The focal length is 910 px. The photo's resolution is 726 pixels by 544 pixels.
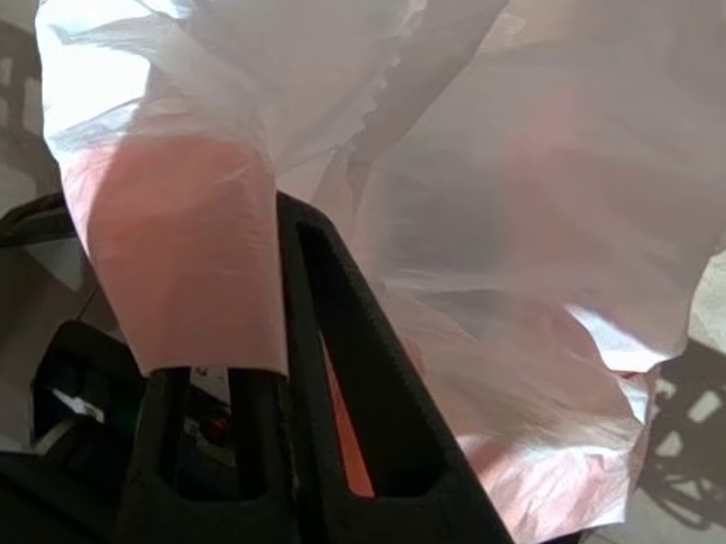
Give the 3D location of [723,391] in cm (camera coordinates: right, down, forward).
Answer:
(26.4, 9.0, 75.2)

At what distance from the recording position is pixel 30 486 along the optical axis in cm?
45.4

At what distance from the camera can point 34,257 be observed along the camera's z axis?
0.576 m

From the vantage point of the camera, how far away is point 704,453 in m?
0.801

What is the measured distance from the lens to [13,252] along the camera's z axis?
0.587 m

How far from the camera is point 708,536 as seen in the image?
0.862 m

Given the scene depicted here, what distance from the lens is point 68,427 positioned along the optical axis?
557mm

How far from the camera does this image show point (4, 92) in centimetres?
85.7

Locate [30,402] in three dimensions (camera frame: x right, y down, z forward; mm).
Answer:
(-268, 106, 701)

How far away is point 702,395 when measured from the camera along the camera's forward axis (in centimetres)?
76.3

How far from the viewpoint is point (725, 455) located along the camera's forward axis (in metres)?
0.794
